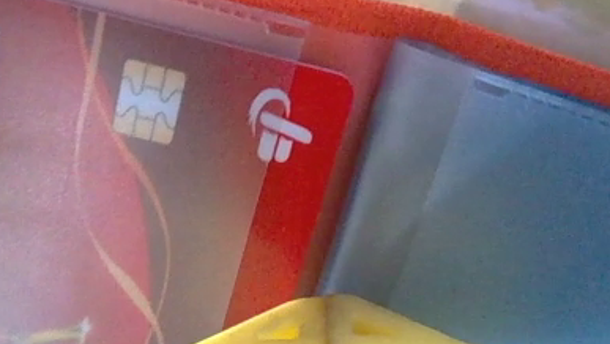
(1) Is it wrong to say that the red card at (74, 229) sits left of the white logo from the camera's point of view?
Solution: no
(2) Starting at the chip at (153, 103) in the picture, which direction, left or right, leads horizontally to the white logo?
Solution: right
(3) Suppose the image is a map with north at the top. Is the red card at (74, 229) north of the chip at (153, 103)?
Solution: no
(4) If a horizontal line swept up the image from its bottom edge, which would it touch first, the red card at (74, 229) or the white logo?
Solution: the red card
